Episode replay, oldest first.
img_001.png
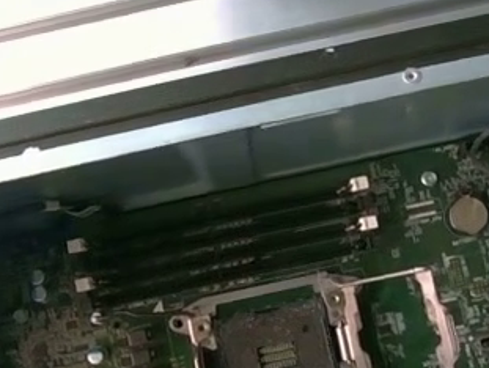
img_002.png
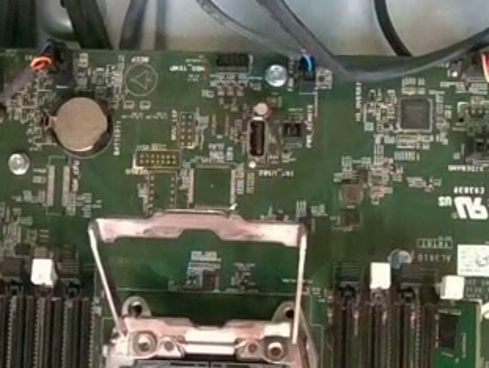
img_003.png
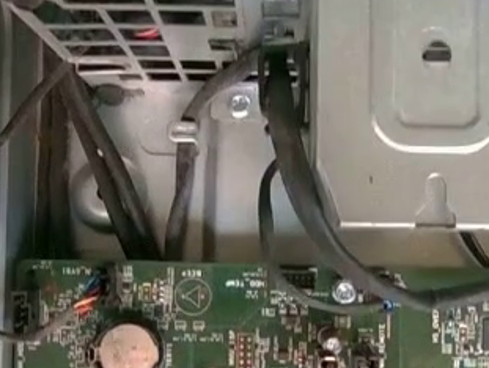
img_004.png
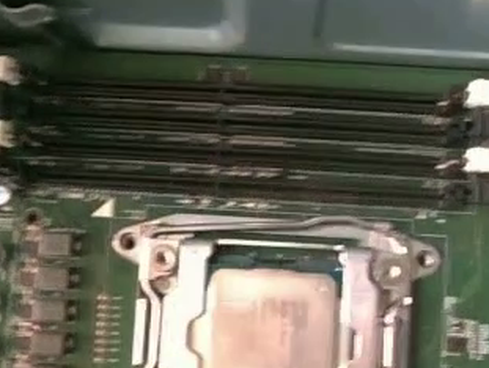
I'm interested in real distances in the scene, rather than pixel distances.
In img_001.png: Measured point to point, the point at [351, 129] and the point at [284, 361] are 0.13 m apart.
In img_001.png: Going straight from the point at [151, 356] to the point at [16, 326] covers 0.07 m.
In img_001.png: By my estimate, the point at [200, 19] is 0.38 m from the camera.
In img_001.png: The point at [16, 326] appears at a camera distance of 0.33 m.
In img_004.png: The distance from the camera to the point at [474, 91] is 0.19 m.
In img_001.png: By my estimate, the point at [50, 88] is 0.37 m from the camera.
